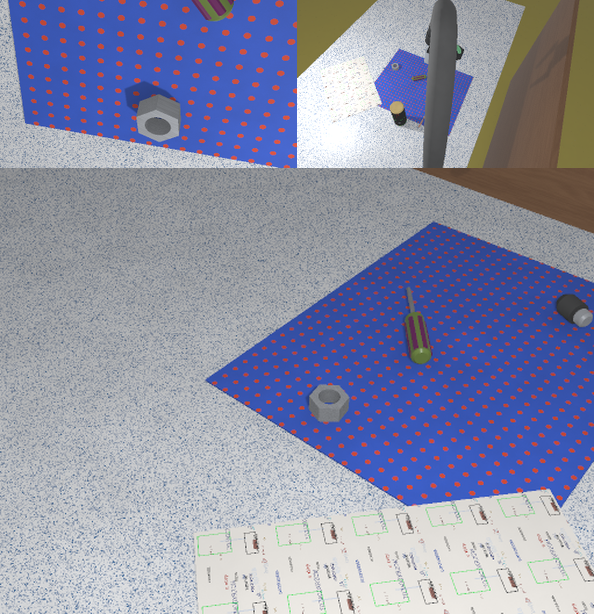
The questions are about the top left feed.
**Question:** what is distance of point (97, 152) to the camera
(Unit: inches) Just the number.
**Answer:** 17.7

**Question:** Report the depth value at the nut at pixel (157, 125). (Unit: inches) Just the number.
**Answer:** 15.6

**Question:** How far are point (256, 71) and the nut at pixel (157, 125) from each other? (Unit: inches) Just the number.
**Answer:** 3.6

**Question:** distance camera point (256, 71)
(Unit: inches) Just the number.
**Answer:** 13.9

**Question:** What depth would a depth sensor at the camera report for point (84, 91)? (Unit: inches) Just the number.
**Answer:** 15.5

